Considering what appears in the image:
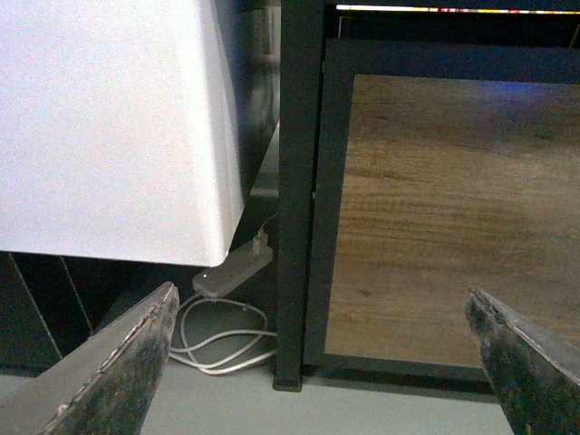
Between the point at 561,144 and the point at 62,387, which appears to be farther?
the point at 561,144

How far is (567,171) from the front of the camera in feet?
1.232

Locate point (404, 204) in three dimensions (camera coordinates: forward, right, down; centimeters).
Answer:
(41.3, 13.2, -1.9)

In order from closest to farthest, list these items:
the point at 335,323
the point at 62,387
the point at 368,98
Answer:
the point at 62,387 → the point at 368,98 → the point at 335,323

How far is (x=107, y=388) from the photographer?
0.068 metres

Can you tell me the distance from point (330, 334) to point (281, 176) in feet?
0.915

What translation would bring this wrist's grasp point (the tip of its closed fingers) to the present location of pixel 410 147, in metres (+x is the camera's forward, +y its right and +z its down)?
(0.275, 0.118, -0.098)

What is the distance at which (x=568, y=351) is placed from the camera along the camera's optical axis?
73 millimetres

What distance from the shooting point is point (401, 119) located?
1.188ft

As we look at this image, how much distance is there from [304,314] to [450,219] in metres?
0.253

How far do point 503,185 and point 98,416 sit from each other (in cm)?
42.6

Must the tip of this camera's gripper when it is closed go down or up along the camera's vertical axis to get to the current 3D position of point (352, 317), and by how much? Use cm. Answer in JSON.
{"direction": "down", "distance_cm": 11.9}

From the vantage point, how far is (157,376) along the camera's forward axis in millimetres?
88

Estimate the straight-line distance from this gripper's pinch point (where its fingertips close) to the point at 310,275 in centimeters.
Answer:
38.7

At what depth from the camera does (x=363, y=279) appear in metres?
0.480

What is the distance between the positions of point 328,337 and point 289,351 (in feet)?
0.260

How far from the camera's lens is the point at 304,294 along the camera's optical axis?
518 millimetres

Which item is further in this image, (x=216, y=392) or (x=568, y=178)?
(x=216, y=392)

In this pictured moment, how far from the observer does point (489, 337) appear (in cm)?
8.9

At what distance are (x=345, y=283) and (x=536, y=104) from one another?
0.292 metres

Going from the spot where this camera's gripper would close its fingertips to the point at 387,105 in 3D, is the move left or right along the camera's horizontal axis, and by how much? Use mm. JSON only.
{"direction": "right", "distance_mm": 88}

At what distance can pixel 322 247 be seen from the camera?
457 mm

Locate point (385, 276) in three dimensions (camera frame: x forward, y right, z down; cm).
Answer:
(47.3, 12.6, 7.4)

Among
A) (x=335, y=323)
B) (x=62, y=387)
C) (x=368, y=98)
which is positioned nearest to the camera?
(x=62, y=387)

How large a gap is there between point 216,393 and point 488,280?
497 mm

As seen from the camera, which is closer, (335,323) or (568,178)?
(568,178)

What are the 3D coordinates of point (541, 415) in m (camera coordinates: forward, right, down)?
(0.074, 0.052, 0.040)
